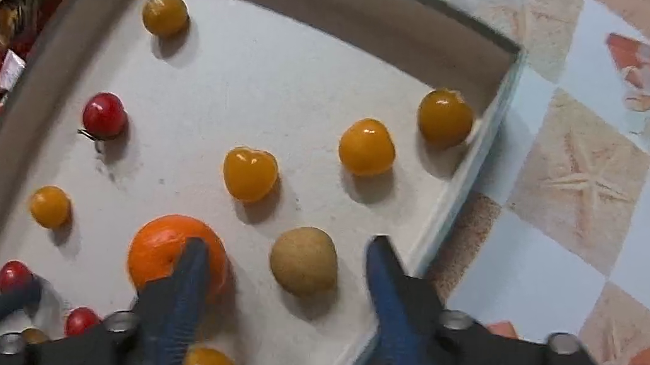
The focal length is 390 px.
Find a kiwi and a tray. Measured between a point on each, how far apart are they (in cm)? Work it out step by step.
Kiwi: at (304, 258), depth ≈ 13.1 cm
Tray: at (297, 44), depth ≈ 17.4 cm
Offset in the image plane ≈ 8.6 cm
Depth offset = 17.4 − 13.1 = 4.3 cm
Straight-line distance = √(offset in the image plane² + depth offset²) = √(8.6² + 4.3²) = 9.6 cm
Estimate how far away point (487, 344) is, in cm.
6.7
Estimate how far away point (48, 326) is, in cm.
16.8
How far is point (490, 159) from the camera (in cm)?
14.6
